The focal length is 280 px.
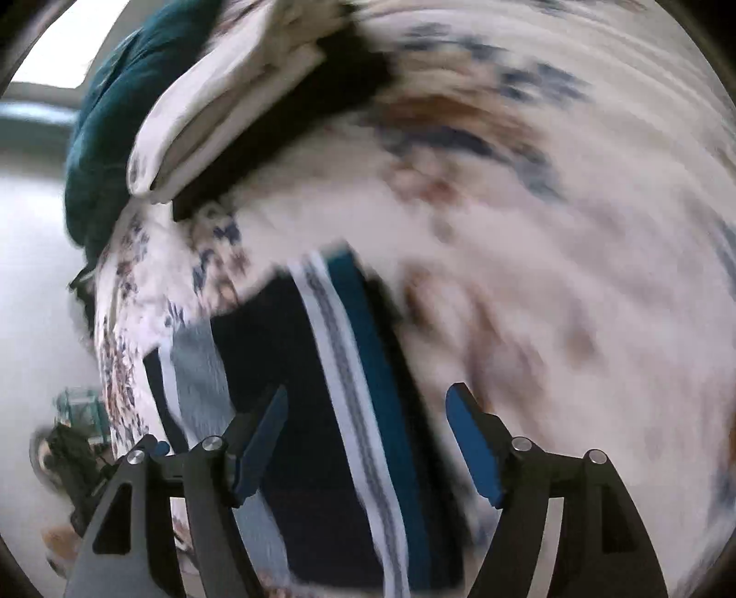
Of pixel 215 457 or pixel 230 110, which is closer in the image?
pixel 215 457

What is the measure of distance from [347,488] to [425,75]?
329mm

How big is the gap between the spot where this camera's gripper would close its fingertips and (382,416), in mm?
18

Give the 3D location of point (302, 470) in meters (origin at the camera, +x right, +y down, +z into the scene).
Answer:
(-0.035, 0.091, 0.143)

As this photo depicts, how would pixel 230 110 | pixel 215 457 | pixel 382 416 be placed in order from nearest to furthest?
pixel 215 457 < pixel 382 416 < pixel 230 110

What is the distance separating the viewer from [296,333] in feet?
0.504

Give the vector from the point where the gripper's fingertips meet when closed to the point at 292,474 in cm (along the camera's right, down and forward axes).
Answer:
(-4.3, 6.0, 1.7)

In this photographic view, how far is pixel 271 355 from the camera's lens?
0.525ft

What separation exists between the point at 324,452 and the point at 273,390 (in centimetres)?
6.0

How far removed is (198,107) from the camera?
0.158 meters

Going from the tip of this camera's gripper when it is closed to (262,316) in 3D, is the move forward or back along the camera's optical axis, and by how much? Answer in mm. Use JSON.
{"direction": "forward", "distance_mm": 37}

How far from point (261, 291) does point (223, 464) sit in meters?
0.122

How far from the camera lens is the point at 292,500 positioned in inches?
5.69

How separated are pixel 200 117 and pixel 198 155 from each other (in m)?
0.045

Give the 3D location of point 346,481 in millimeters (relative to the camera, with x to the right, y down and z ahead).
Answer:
(-9, 90, 131)

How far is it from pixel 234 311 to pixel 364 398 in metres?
0.106

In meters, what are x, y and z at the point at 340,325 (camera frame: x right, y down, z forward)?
(-0.012, 0.007, 0.147)

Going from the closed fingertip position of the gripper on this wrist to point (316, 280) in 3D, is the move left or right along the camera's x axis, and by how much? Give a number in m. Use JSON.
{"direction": "left", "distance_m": 0.027}

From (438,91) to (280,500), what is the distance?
338mm

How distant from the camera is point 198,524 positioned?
4.0cm

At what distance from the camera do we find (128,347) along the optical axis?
291mm

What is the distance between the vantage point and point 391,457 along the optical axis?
0.420 ft

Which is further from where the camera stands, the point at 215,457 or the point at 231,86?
the point at 231,86

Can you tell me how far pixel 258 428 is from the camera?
0.079 meters

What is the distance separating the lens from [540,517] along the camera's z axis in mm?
42

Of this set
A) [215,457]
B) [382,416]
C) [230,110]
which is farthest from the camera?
[230,110]

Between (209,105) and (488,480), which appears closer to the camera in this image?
(488,480)
